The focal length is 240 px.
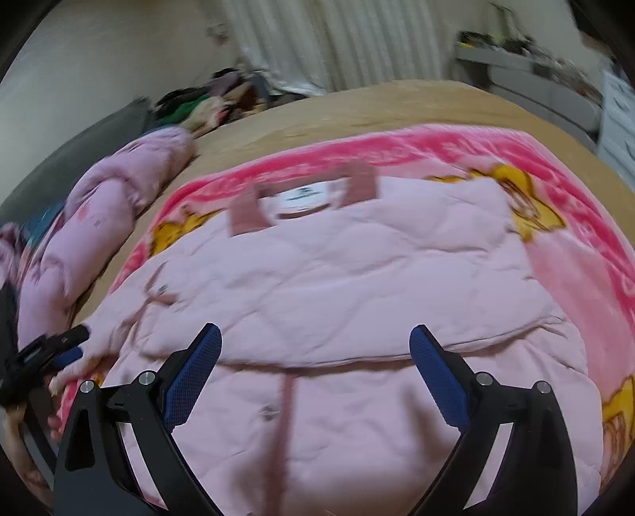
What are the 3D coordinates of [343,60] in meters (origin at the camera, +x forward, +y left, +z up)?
(1.718, -0.258, 1.909)

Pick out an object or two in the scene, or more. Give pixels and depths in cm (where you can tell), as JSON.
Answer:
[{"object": "blanket", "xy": [556, 167]}, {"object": "jacket", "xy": [337, 286], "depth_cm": 20.8}]

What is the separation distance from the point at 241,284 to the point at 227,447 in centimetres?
15.7

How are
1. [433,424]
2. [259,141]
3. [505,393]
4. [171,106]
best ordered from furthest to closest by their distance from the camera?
[171,106]
[259,141]
[433,424]
[505,393]

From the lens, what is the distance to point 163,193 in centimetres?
80.8

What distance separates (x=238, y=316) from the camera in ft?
0.688

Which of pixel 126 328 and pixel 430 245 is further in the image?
pixel 126 328

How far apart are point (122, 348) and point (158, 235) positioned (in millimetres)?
298

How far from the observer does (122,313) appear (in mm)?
294

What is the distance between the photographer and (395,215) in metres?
0.243

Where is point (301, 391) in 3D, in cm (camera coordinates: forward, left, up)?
(17.6, 1.1, -10.5)

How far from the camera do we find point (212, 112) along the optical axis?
55.96 inches

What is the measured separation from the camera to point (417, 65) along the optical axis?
1.681m

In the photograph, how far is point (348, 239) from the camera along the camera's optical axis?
0.239 m

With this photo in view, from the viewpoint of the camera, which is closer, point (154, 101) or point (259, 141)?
point (259, 141)

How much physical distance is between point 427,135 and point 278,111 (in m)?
1.008

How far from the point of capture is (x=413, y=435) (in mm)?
127

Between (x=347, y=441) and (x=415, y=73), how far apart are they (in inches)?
108.98
